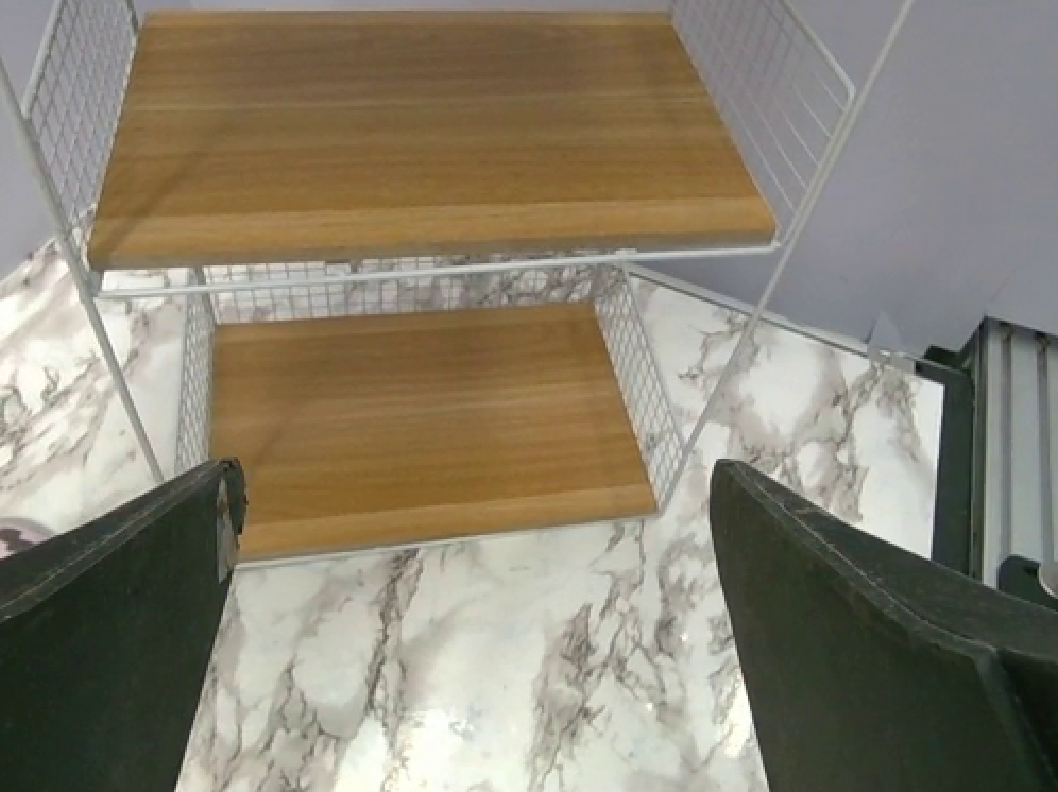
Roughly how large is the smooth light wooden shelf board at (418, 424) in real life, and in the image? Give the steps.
Real span ≈ 28.4 cm
Endpoints: (212, 445), (620, 405)
Apparent span = √((620 − 212)² + (445 − 405)²) = 410 px
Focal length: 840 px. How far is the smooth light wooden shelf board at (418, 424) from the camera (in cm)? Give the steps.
Distance from the camera = focal length × real span ÷ apparent span = 840 × 28.4 ÷ 410 = 58.2 cm
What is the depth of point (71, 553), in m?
0.10
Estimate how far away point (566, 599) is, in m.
0.52
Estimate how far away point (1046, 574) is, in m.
0.56
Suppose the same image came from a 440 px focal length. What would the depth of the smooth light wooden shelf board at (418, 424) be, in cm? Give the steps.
Distance from the camera = focal length × real span ÷ apparent span = 440 × 28.4 ÷ 410 = 30.5 cm
